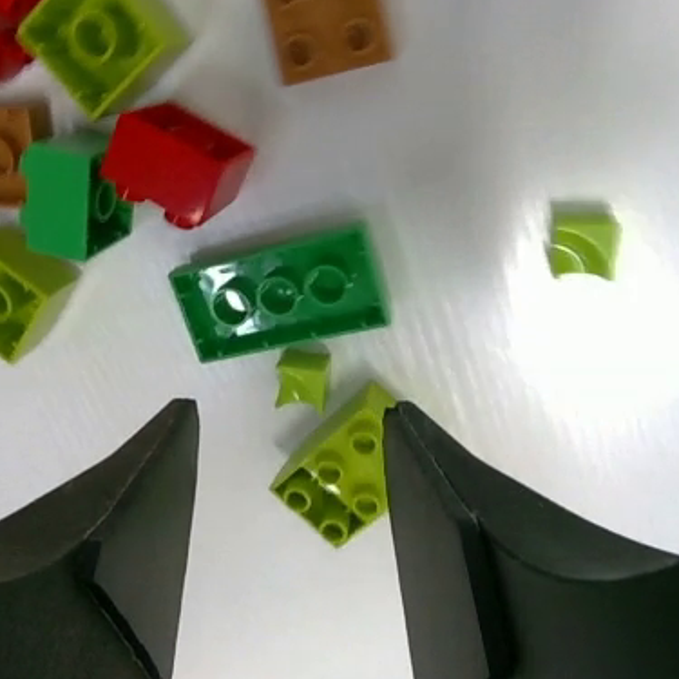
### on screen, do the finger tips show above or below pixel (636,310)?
below

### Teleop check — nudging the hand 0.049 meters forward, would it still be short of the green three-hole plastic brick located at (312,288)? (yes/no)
yes

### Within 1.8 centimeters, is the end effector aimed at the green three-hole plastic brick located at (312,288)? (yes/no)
no

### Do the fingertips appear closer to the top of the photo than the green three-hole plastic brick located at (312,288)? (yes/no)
no

